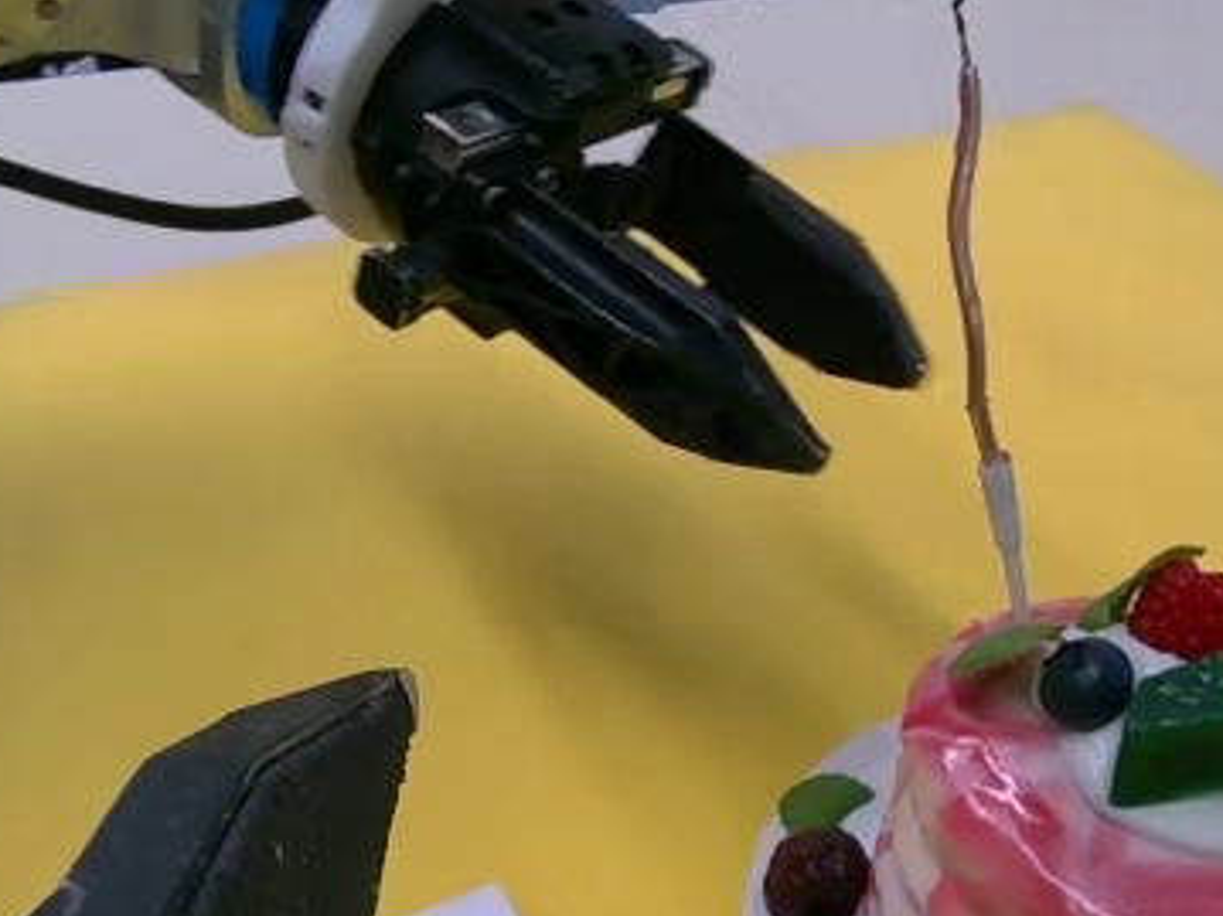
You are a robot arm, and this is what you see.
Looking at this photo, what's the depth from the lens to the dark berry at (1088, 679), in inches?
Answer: Estimated at 8.1 in.
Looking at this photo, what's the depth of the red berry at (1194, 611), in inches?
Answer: Estimated at 8.3 in.
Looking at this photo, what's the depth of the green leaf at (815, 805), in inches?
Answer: Estimated at 10.5 in.
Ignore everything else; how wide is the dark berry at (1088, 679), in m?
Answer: Somewhere near 0.015 m.
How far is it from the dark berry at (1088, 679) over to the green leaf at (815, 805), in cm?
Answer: approx 7.9 cm
